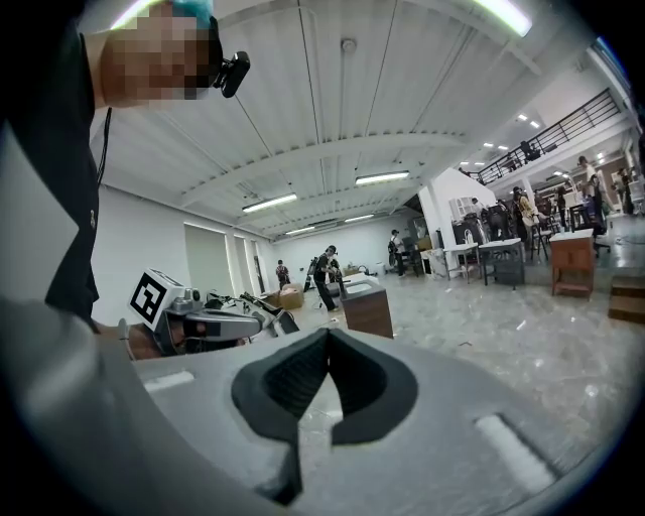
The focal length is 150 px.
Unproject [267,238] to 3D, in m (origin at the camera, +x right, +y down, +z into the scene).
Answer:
(-1.900, -0.492, 4.727)

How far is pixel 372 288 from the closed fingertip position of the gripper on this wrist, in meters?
1.711

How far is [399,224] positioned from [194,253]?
5.744 metres

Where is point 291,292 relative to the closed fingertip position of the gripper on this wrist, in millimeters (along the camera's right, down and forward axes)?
(-961, 1049, 4028)

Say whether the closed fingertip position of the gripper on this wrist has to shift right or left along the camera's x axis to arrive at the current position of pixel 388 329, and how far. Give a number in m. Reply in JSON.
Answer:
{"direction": "right", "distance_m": 0.682}

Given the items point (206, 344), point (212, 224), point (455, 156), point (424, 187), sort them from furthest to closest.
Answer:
point (424, 187) > point (212, 224) > point (455, 156) > point (206, 344)

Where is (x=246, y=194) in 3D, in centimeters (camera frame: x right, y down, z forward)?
(-170.2, -127.0, 290.9)

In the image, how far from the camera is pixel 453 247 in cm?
309.7

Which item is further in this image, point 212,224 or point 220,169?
point 212,224

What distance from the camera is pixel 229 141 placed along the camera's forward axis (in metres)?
1.518

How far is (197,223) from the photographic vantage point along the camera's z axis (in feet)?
9.089

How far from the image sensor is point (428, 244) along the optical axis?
4.394 metres

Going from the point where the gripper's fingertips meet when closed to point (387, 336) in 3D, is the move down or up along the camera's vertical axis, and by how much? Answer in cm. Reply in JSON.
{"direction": "down", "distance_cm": 85.2}

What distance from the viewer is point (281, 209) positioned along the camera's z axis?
3.902 m

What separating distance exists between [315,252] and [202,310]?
4.529 m

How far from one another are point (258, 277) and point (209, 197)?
8.630 ft

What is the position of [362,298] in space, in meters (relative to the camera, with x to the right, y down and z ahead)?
(0.374, 0.472, 1.524)

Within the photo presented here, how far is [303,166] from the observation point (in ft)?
8.377

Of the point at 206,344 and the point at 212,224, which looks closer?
the point at 206,344

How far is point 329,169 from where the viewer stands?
2.841 m

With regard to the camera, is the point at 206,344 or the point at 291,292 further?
the point at 291,292

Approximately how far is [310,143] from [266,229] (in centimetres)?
307.3

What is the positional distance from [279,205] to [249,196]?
98.6 centimetres

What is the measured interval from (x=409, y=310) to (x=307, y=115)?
130.20 inches

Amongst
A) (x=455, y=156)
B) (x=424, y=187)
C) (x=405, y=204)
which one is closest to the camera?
(x=455, y=156)

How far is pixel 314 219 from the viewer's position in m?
4.569

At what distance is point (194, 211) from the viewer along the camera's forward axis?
2.495 metres
